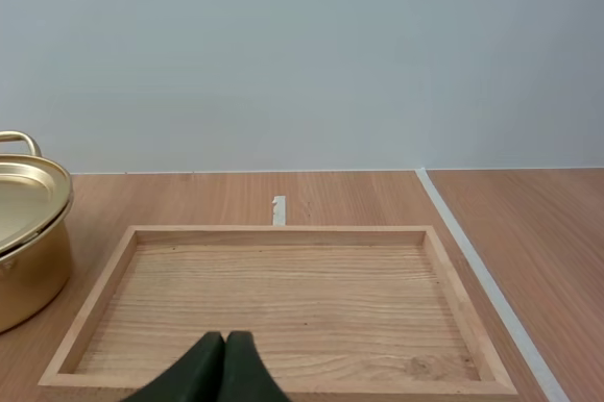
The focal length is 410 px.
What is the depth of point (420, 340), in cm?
26.2
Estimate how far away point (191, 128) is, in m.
0.453
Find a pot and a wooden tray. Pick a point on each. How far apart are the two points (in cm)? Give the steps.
Pot: at (2, 204), depth ~ 29.0 cm
Wooden tray: at (359, 313), depth ~ 28.2 cm
Gap in the image plane ~ 26.8 cm
Depth gap = 29.0 - 28.2 = 0.8 cm
Straight-line distance = sqrt(gap in the image plane**2 + depth gap**2) = sqrt(26.8**2 + 0.8**2) = 26.8 cm
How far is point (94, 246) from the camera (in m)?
0.370
